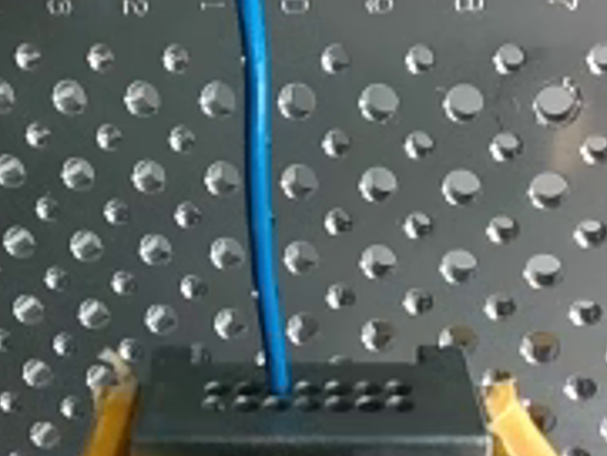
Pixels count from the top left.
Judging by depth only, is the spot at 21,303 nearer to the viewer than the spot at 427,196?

No.

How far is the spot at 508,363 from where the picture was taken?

0.253 m.

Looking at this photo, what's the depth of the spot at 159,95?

0.254 m.

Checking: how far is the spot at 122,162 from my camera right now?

0.262 m.

